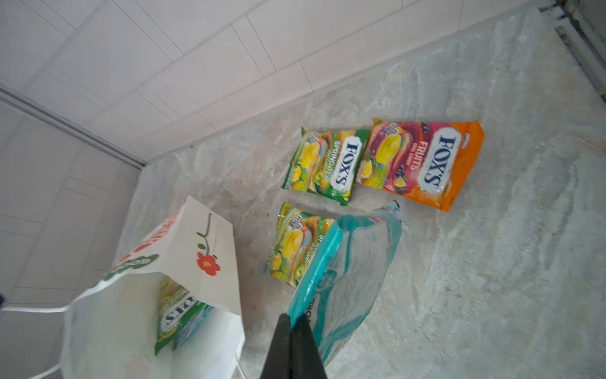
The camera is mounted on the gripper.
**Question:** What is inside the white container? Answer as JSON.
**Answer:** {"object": "green and yellow packet", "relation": "in", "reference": "white container"}

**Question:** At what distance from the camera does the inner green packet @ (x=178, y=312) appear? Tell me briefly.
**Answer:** It's 15.5 in away.

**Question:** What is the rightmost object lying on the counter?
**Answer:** It is a pink and orange Fox's Fruits packet.

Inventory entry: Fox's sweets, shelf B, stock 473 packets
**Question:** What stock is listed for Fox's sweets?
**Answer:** 473 packets

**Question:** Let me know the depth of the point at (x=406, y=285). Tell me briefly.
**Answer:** It's about 12.0 in away.

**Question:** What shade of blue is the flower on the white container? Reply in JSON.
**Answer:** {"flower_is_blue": false, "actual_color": "red"}

